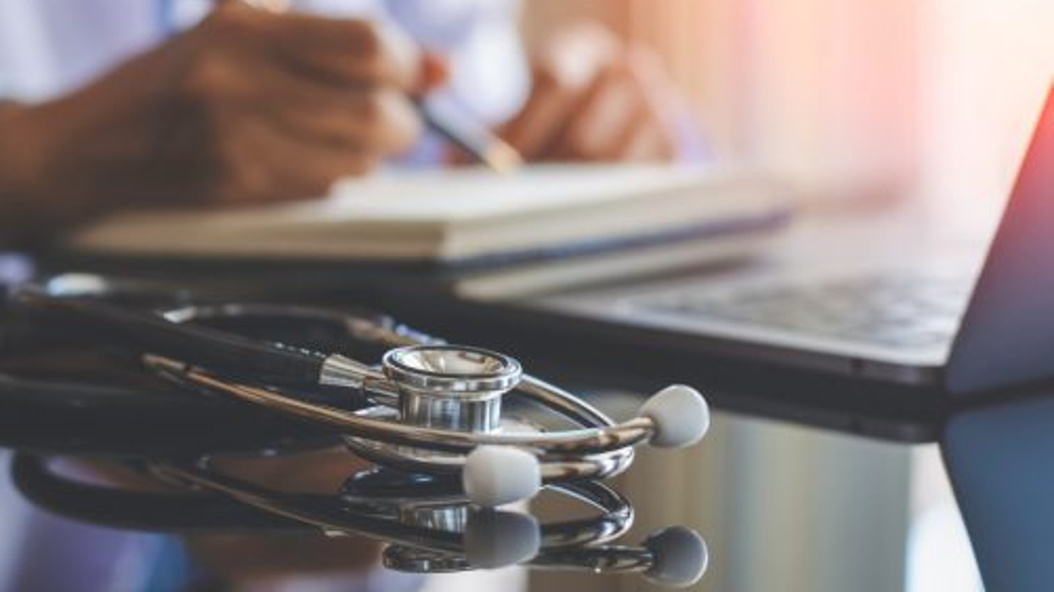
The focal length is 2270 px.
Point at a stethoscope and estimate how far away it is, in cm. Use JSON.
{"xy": [368, 397], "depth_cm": 65.7}
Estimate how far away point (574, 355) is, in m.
0.849
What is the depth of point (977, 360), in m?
0.735
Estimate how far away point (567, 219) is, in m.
0.964
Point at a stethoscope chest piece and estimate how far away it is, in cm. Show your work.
Position in the image: (441, 402)
Edge pixels: (351, 450), (519, 364)
Size in the image = sqrt((519 - 351)^2 + (450 - 364)^2) = 189 px
True size ≈ 5.3 cm
Distance = focal length * true size / size in the image = 2270 * 5.3 / 189 = 63.7 cm
